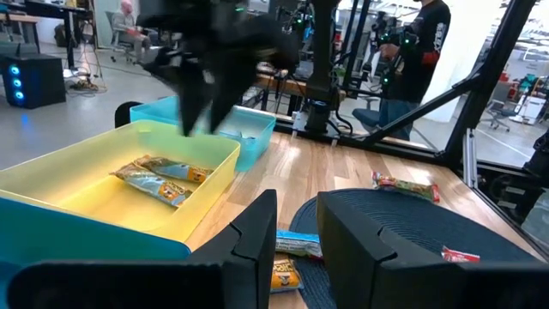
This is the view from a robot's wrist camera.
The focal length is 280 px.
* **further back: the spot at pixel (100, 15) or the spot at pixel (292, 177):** the spot at pixel (100, 15)
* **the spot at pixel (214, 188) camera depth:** 38.7 cm
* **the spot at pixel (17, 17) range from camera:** 297.9 cm
